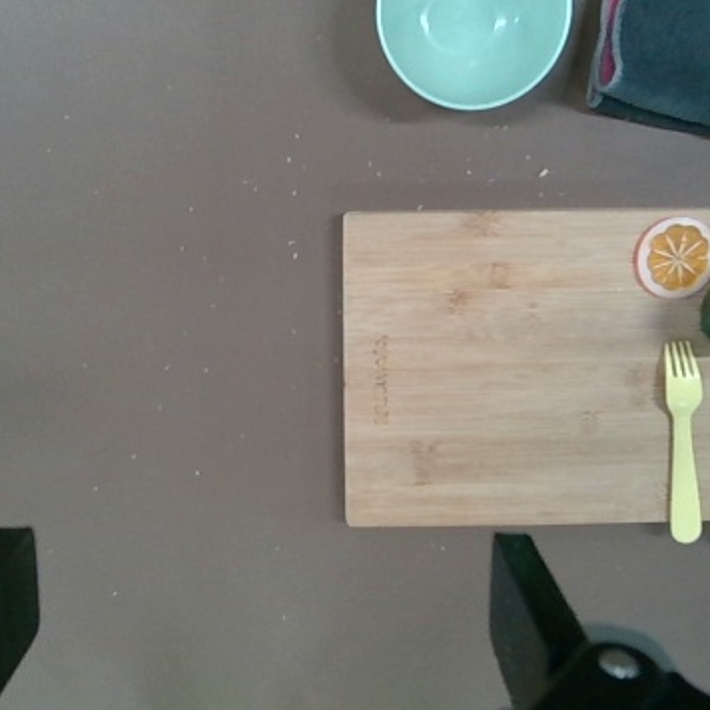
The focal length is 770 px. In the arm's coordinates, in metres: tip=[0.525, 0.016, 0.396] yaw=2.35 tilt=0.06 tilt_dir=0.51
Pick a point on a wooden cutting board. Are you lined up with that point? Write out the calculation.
Wooden cutting board: pixel (505, 336)
Where the gripper would land: (309, 258)
Gap right in the image: about 0.138 m
Gap up in the image: about -0.055 m
Image right, in the arm's axes = (cos(yaw), sin(yaw)) = (cos(2.35), sin(2.35)) = (-0.703, 0.711)
Image up, in the arm's axes = (-sin(yaw), cos(yaw)) = (-0.711, -0.703)
Move = gap right * image right + gap up * image up = 0.138 * (-0.703, 0.711) + (-0.055) * (-0.711, -0.703) = (-0.058, 0.137) m
New position = tip + move = (0.525, 0.016) + (-0.058, 0.137) = (0.467, 0.153) m
Distance to move = sqrt((-0.058)^2 + 0.137^2) = 0.149 m
Lined up (within 0.02 m)? 0.149 >= 0.02, so no
